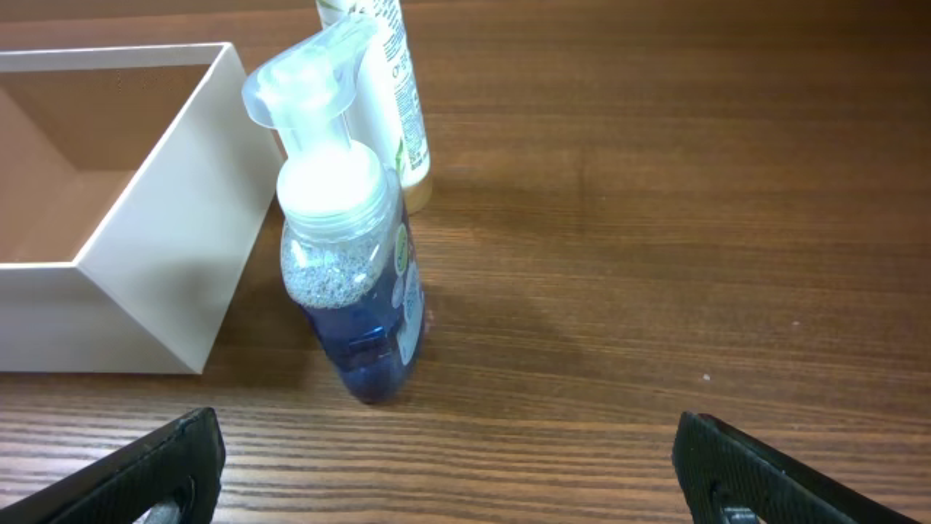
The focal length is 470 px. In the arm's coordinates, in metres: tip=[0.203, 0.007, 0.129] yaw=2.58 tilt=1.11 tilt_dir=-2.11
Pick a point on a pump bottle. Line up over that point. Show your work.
Pump bottle: at (349, 255)
Where the gripper would land: below the picture
Error right in the picture ~ -0.043 m
Error up in the picture ~ 0.079 m
Picture right, in the arm's axes = (cos(yaw), sin(yaw)) = (cos(2.58), sin(2.58)) = (-0.846, 0.533)
Picture up, in the arm's axes = (-sin(yaw), cos(yaw)) = (-0.533, -0.846)
Move = error right * picture right + error up * picture up = -0.043 * (-0.846, 0.533) + 0.079 * (-0.533, -0.846) = (-0.006, -0.090) m
Goal = tip + move = (0.203, 0.007) + (-0.006, -0.090) = (0.197, -0.083) m
Distance to move = sqrt((-0.006)**2 + (-0.090)**2) = 0.090 m
Already lined up (within 0.02 m)? 0.090 >= 0.02, so no
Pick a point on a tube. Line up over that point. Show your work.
Tube: at (396, 88)
Where the gripper would land: below the picture
Error right in the picture ~ -0.039 m
Error up in the picture ~ 0.207 m
Picture right, in the arm's axes = (cos(yaw), sin(yaw)) = (cos(2.58), sin(2.58)) = (-0.846, 0.533)
Picture up, in the arm's axes = (-sin(yaw), cos(yaw)) = (-0.533, -0.846)
Move = error right * picture right + error up * picture up = -0.039 * (-0.846, 0.533) + 0.207 * (-0.533, -0.846) = (-0.077, -0.196) m
Goal = tip + move = (0.203, 0.007) + (-0.077, -0.196) = (0.126, -0.189) m
Distance to move = sqrt((-0.077)**2 + (-0.196)**2) = 0.211 m
Already lined up (within 0.02 m)? 0.211 >= 0.02, so no
